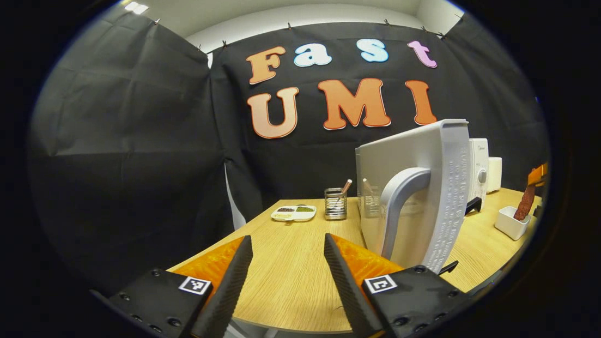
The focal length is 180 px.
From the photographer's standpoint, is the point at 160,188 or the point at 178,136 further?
the point at 178,136

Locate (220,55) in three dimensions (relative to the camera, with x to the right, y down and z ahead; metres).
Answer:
(-0.609, -1.033, 1.002)

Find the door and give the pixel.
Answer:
(426, 193)

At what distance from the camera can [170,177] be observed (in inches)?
24.32

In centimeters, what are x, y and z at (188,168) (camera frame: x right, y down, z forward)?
(-54.9, 0.2, 73.5)

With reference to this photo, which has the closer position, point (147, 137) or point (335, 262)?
point (335, 262)

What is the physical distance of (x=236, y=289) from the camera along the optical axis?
3.24 inches

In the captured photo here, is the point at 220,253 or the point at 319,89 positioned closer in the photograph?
the point at 220,253

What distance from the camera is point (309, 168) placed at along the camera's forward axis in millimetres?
971

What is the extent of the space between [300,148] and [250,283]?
809 mm

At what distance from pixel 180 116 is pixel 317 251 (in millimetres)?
914

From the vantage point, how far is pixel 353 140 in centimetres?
89.5

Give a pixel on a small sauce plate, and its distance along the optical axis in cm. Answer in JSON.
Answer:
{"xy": [292, 212], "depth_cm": 65.3}

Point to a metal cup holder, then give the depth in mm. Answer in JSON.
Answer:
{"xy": [335, 203], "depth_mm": 601}

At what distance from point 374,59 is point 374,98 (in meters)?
0.319

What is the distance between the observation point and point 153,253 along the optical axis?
0.454 m

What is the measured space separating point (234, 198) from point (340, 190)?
29.57 inches

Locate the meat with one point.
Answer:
(526, 203)

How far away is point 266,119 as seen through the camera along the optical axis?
0.966 m

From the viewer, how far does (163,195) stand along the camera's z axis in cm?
57.3

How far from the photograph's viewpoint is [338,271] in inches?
3.87
